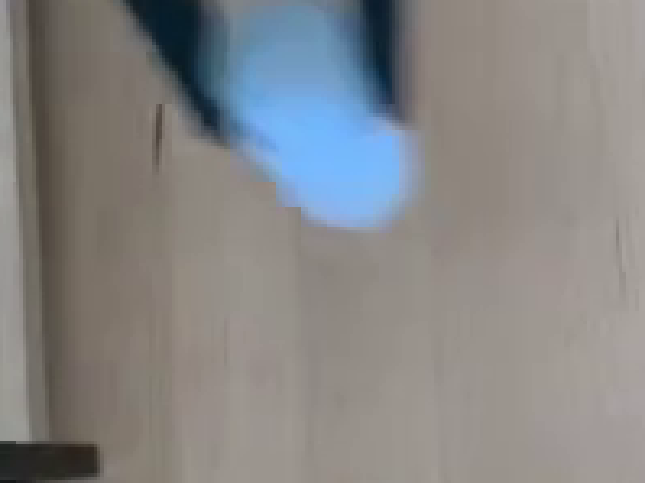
Is the surface at (x=131, y=478) more distant from the camera than 90 cm? no
Is the surface at (x=484, y=179) more distant from the camera than 20 cm? yes
Is the surface at (x=585, y=280) more distant from the camera than 18 cm? yes
